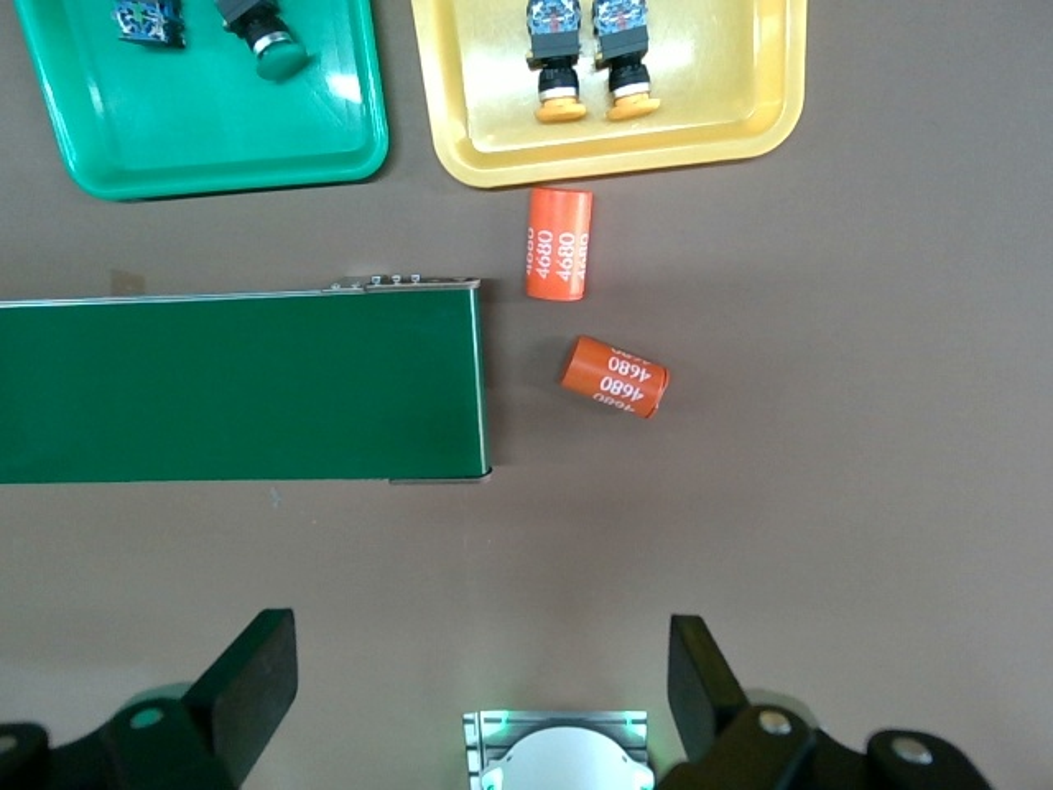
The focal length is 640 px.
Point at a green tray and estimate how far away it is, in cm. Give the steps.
Location: (196, 148)
Opposite edges: (45, 100), (384, 100)
Apparent size = 384 - 45 = 339 px
Physical size: about 25.4 cm
Distance = focal length * physical size / apparent size = 640 * 25.4 / 339 = 48.0 cm
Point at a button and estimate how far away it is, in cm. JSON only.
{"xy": [264, 35], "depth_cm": 44.3}
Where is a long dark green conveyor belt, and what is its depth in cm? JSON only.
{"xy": [231, 387], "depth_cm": 48.9}
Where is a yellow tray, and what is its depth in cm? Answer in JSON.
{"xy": [708, 139], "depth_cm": 46.7}
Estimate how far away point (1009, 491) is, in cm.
56.8
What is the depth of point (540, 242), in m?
0.48
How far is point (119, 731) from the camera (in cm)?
10.1
